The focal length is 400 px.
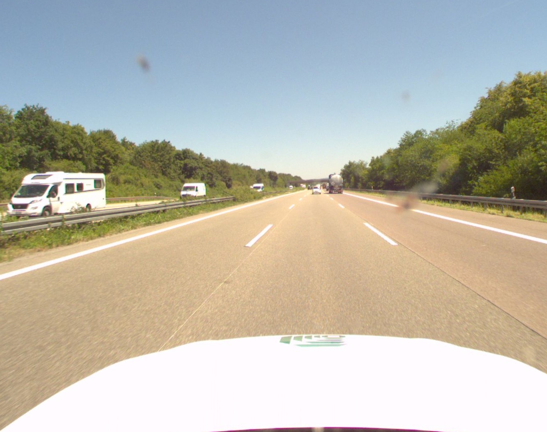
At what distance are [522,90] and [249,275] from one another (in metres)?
46.3

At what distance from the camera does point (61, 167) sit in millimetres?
53241

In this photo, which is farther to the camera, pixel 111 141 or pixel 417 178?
pixel 111 141

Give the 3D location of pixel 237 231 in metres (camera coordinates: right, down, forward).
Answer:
(-1.18, 0.48, 14.34)

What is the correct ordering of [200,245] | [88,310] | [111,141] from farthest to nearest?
[111,141] → [200,245] → [88,310]

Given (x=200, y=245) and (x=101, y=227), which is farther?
(x=101, y=227)

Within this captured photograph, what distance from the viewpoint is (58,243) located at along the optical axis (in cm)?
1199

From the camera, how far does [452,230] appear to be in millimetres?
12819

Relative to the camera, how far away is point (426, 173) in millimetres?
51012

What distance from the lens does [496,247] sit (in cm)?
919

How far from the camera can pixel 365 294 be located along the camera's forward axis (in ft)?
18.2

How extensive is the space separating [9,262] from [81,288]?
13.7 feet

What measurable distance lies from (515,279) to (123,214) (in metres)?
15.3

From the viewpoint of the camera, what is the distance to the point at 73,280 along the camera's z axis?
23.9ft

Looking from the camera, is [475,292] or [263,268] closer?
[475,292]

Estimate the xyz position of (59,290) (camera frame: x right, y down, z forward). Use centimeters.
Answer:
(-322, 110, 660)

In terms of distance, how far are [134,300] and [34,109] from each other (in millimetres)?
64762

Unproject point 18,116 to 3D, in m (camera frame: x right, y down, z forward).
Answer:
(-33.56, -13.32, 56.06)

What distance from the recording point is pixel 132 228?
646 inches

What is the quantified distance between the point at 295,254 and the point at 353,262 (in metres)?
1.62

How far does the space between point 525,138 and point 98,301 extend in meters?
35.6

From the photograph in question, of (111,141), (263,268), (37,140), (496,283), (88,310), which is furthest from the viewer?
(111,141)

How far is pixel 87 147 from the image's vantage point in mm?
62630
